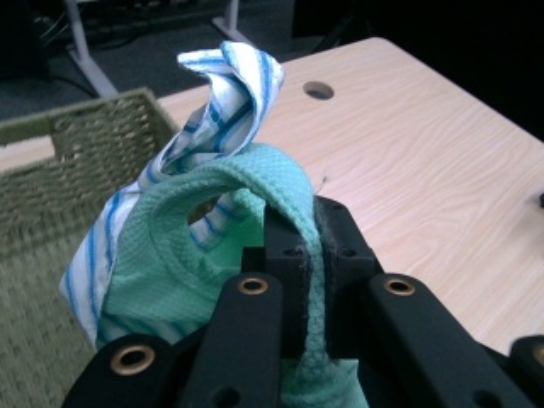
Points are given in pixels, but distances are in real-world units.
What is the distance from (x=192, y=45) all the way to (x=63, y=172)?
1678 mm

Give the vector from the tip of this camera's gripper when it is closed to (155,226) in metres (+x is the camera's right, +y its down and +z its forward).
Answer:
(-0.050, 0.002, 0.015)

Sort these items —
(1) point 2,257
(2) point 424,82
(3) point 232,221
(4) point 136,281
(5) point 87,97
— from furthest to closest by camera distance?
(5) point 87,97
(2) point 424,82
(1) point 2,257
(3) point 232,221
(4) point 136,281

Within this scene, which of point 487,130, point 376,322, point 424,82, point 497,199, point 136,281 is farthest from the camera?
point 424,82

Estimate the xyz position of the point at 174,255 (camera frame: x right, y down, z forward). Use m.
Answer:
(-0.037, 0.020, 0.139)

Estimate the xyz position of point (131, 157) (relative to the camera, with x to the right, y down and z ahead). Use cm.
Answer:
(-14.1, -4.7, 36.7)

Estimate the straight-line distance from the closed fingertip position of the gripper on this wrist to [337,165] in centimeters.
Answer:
37.2

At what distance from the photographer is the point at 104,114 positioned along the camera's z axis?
31.6 centimetres

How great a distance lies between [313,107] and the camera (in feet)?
1.78

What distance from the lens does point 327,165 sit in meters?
0.47

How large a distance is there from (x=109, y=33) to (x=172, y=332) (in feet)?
6.39

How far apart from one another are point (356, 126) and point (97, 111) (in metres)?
0.35

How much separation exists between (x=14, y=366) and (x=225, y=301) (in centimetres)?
30.0

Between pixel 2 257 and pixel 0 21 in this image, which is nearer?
pixel 2 257

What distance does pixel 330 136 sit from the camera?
0.51 meters

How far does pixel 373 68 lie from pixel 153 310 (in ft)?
2.02

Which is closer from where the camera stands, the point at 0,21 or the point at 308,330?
the point at 308,330

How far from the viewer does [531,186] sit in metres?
0.51

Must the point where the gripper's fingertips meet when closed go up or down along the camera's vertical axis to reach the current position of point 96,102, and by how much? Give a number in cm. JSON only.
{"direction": "up", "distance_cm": 9.1}

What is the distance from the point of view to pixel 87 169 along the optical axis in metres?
0.35

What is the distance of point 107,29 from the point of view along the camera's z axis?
5.657 ft

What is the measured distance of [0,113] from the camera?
1.33 metres

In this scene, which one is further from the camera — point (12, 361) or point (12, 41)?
point (12, 41)

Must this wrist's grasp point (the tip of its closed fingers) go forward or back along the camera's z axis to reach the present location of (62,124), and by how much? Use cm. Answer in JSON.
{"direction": "forward", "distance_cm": 18.8}

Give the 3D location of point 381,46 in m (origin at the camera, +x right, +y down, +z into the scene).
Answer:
(0.209, -0.299, 0.698)

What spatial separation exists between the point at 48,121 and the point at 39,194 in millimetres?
80

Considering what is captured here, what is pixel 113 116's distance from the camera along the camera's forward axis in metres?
0.32
